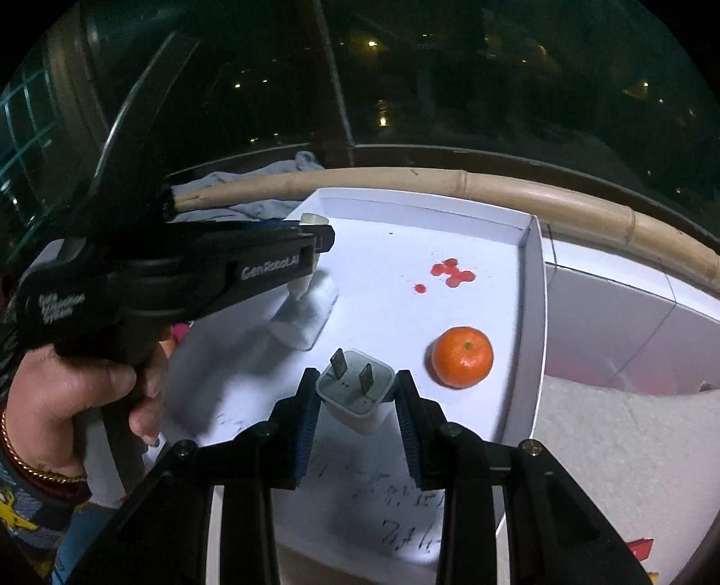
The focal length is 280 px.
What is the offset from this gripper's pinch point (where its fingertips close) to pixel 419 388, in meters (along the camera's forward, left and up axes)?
(0.054, -0.042, -0.024)

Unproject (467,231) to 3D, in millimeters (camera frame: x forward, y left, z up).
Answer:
(272, -117, 73)

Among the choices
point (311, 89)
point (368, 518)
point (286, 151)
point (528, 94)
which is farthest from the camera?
point (286, 151)

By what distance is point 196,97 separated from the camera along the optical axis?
15.23 inches

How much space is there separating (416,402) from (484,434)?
0.099m

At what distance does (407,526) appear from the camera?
0.123 metres

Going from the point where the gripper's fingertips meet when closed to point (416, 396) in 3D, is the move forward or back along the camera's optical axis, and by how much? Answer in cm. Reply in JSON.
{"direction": "back", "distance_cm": 3.2}

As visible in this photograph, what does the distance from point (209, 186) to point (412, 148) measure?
0.384m

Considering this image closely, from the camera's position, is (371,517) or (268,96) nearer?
(371,517)

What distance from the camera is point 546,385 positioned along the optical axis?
0.160 metres

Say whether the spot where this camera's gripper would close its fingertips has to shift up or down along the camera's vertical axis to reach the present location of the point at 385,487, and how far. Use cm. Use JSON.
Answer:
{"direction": "down", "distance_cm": 7.8}

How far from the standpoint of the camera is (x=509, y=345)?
0.618ft

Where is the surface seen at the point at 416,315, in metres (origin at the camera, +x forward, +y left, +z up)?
(0.223, -0.048, -0.012)

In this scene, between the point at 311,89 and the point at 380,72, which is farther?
the point at 311,89

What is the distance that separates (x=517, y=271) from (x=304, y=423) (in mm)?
236

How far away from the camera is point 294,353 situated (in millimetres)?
221

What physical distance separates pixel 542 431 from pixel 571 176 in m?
0.293

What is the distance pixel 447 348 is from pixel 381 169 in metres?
0.221

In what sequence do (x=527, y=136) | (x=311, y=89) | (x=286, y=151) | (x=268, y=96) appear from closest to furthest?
1. (x=527, y=136)
2. (x=311, y=89)
3. (x=268, y=96)
4. (x=286, y=151)

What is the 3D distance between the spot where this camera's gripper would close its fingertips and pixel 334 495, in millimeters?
90

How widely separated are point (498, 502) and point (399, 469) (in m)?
0.067

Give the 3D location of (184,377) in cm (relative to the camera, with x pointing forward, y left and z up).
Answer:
(19.8, 14.9, -6.6)

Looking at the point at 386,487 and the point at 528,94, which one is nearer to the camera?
the point at 386,487

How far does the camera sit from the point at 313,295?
21.5cm

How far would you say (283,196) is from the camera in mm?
352

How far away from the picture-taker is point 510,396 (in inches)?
6.37

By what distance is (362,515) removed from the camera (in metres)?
0.132
